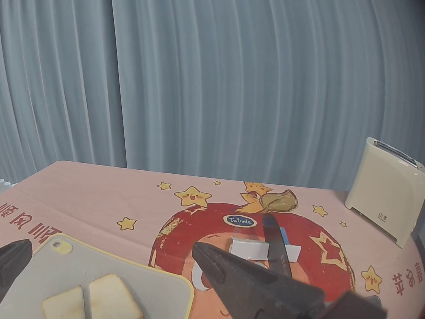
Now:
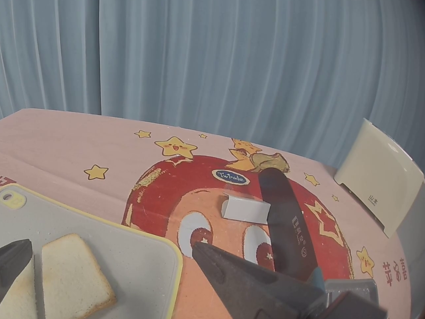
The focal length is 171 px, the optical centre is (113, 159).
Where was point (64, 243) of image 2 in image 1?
[106, 280]
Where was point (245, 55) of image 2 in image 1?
[254, 93]
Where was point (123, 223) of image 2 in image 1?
[149, 265]
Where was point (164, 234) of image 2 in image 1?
[181, 272]
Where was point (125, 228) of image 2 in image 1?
[151, 268]
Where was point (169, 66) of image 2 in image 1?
[185, 112]
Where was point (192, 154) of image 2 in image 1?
[206, 202]
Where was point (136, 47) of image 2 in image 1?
[153, 97]
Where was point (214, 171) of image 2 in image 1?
[225, 217]
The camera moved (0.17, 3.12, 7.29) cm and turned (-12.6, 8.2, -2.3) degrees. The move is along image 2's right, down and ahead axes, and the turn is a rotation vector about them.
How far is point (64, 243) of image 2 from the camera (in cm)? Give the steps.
Same point in image 1: (106, 280)
Lens distortion: too large to triangulate
Depth by eye ≈ 15.3 cm
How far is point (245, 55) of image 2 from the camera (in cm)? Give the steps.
Same point in image 1: (254, 93)
Lens distortion: too large to triangulate
Depth by eye ≈ 54.8 cm
